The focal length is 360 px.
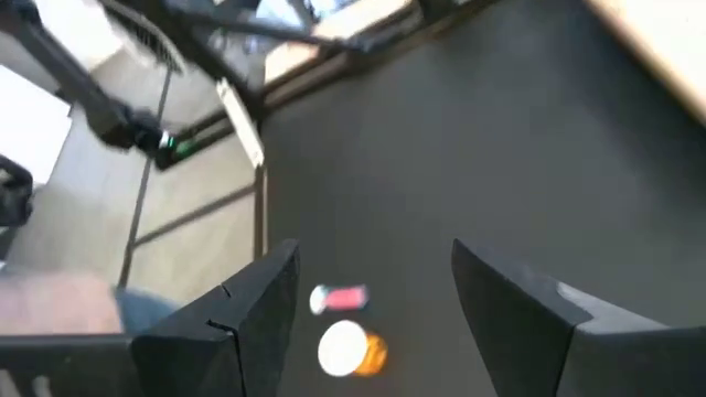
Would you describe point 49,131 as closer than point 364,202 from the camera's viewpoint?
No

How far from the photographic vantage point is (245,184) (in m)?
2.184

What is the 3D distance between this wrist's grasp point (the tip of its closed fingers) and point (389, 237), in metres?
0.345

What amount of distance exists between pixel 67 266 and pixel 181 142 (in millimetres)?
2843

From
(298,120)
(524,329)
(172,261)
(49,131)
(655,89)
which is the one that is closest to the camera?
(524,329)

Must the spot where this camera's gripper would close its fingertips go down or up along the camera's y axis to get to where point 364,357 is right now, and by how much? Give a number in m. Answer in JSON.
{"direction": "down", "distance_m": 0.137}

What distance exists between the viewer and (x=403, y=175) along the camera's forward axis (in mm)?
485

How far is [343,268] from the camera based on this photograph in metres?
0.462

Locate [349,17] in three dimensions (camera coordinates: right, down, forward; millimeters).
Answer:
(-5, -362, 722)

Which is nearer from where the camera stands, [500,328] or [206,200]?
[500,328]

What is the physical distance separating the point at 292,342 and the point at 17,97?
17.293 feet

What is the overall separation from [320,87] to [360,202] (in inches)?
10.93

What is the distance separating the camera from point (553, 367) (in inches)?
2.47

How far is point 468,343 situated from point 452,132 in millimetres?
264

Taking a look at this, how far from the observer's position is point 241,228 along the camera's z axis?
2025 mm

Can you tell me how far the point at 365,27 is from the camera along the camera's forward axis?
0.667m

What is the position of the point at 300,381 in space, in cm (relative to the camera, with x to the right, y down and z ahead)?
(-6.0, 22.0, 41.9)

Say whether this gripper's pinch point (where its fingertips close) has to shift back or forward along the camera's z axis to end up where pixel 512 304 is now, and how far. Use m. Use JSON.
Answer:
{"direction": "back", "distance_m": 0.035}

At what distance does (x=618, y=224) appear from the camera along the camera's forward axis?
33.9 centimetres

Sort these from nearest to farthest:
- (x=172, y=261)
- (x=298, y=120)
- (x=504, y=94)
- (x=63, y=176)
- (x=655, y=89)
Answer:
(x=655, y=89) → (x=504, y=94) → (x=298, y=120) → (x=172, y=261) → (x=63, y=176)

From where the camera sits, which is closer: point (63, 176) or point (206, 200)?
point (206, 200)

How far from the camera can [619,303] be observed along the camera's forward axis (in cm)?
31.1

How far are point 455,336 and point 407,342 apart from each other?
51mm

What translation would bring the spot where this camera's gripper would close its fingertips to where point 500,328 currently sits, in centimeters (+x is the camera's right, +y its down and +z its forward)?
(2.3, 1.1, -3.0)

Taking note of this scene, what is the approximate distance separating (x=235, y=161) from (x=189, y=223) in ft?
1.631

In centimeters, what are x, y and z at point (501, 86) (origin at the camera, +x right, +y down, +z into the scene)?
(20.1, -14.5, 47.6)

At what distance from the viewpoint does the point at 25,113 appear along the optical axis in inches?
157.48
